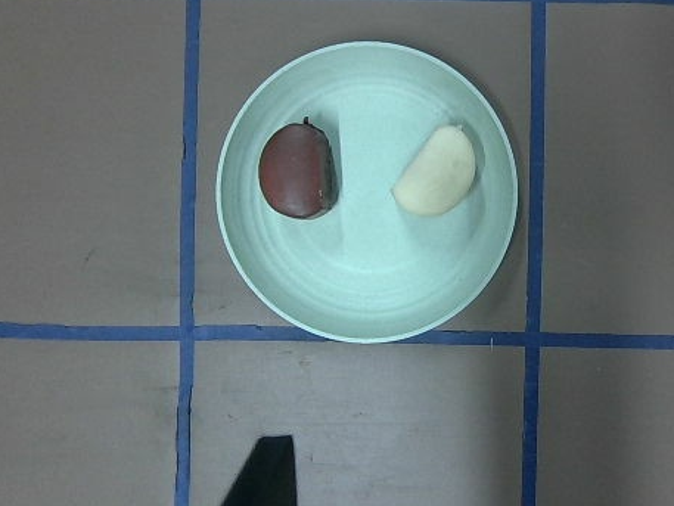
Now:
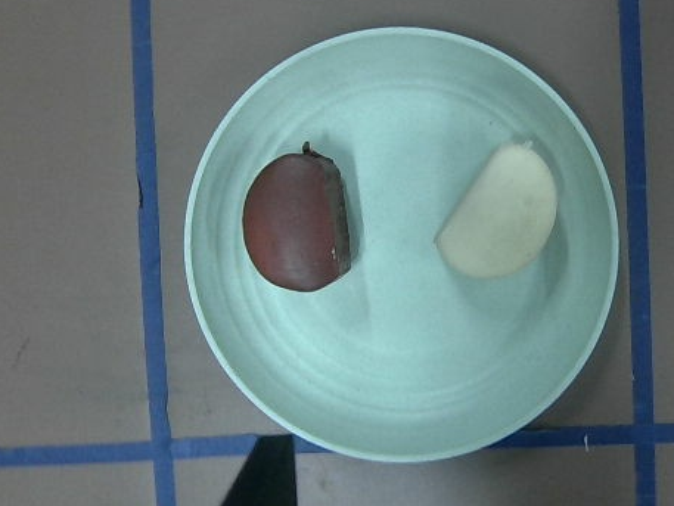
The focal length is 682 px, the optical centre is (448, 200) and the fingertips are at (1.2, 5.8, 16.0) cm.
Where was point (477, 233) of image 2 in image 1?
[419, 184]
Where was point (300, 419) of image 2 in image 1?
[289, 310]
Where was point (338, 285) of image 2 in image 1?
[322, 220]
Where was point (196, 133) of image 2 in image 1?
[229, 107]
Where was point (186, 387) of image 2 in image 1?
[208, 288]
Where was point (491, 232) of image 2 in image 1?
[429, 183]
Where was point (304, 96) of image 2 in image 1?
[306, 86]
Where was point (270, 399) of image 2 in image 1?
[269, 295]
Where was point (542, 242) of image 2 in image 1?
[463, 193]
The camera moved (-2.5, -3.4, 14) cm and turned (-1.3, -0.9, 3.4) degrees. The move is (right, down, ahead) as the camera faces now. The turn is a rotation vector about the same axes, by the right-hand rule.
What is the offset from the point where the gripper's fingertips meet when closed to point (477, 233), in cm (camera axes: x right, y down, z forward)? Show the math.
Same point in image 1: (419, 184)
Lens distortion: small
Corrected for the turn = (419, 184) rotated by (1.3, 0.9, -3.4) degrees = (428, 170)
Parallax in y = 170 - 233 = -63 px
Pixels from centre = 170 - 200 = -30 px
Depth = (focal length * move down - pixels from centre * move ahead) / parallax = (682 * (-3.4) - (-30) * 14) / (-63) = (-2318.8 - (-420)) / (-63) = -1898.8 / (-63) = 30.1 cm
Right of the camera = (x - centre x) * depth / focal length = (477 - 448) * 30.1 / 682 = 1.3 cm
Down from the camera = (y - centre y) * depth / focal length = (233 - 200) * 30.1 / 682 = 1.5 cm
From the fingertips = (right, down, depth) - fingertips = (1.3, 1.5, 30.1) - (1.2, 5.8, 16.0) = (0.1, -4.3, 14.1) cm
Between the fingers? no
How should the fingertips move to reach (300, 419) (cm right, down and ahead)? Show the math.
Same point in image 1: (289, 310)
Lens distortion: small
Corrected for the turn = (289, 310) rotated by (1.3, 0.9, -3.4) degrees = (307, 303)
Parallax in y = 303 - 419 = -116 px
Pixels from centre = 303 - 200 = 103 px
Depth = (focal length * move down - pixels from centre * move ahead) / parallax = (682 * (-3.4) - 103 * 14) / (-116) = (-2318.8 - 1442) / (-116) = -3760.8 / (-116) = 32.4 cm
Right of the camera = (x - centre x) * depth / focal length = (300 - 448) * 32.4 / 682 = -7.0 cm
Down from the camera = (y - centre y) * depth / focal length = (419 - 200) * 32.4 / 682 = 10.4 cm
From the fingertips = (right, down, depth) - fingertips = (-7.0, 10.4, 32.4) - (1.2, 5.8, 16.0) = (-8.2, 4.6, 16.4) cm
Between the fingers? no
